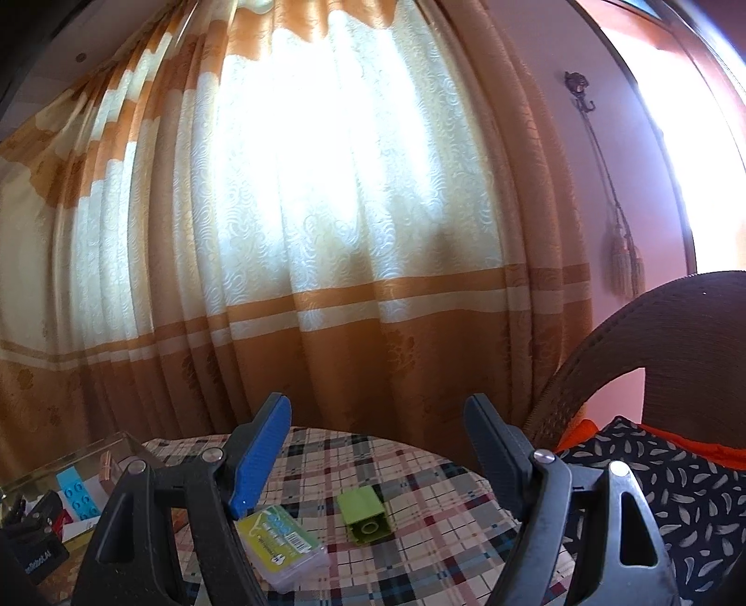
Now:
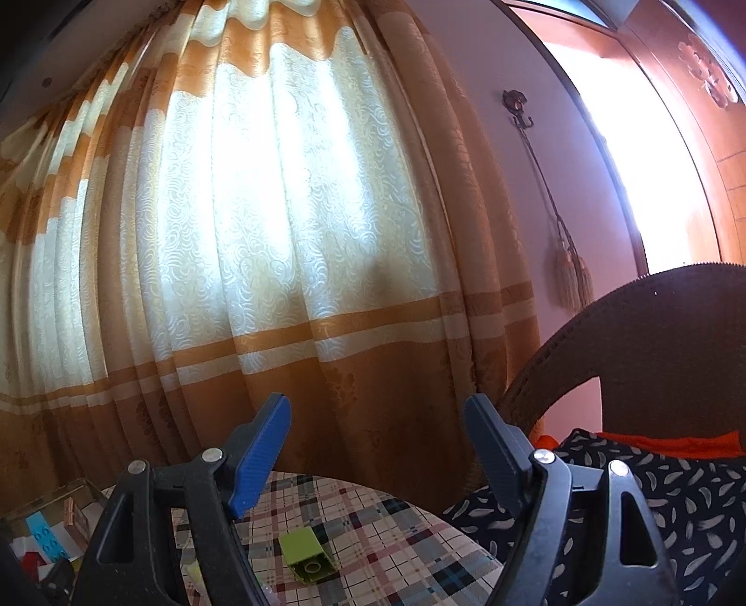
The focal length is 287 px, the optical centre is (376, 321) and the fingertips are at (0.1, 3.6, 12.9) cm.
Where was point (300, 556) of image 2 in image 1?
[358, 515]
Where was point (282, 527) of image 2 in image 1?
[335, 486]
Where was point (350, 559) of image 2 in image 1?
[407, 520]
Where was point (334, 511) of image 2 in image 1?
[390, 472]
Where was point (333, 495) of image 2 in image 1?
[389, 456]
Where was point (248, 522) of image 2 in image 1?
[299, 479]
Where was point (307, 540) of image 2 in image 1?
[363, 500]
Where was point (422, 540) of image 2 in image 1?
[479, 505]
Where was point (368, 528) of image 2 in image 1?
[426, 490]
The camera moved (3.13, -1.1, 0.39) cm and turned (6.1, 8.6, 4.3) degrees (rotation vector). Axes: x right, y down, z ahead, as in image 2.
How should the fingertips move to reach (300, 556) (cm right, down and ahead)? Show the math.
In image 1: (358, 515)
Lens distortion: too large to triangulate
Depth by eye ≈ 15.6 cm
Right of the camera ≈ -5.7 cm
Down from the camera ≈ 17.6 cm
Offset = (right, down, depth) − fingertips = (-5.7, 17.6, 15.6) − (0.1, 3.6, 12.9) = (-5.8, 14.0, 2.7) cm
If I closed now, would that point be between the fingertips? no
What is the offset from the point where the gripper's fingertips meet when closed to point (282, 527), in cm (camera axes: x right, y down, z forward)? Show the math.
In image 1: (335, 486)
Lens distortion: too large to triangulate
Depth by eye ≈ 22.3 cm
Right of the camera ≈ -9.5 cm
Down from the camera ≈ 20.9 cm
Offset = (right, down, depth) − fingertips = (-9.5, 20.9, 22.3) − (0.1, 3.6, 12.9) = (-9.6, 17.3, 9.4) cm
If I closed now, would that point be between the fingertips? no
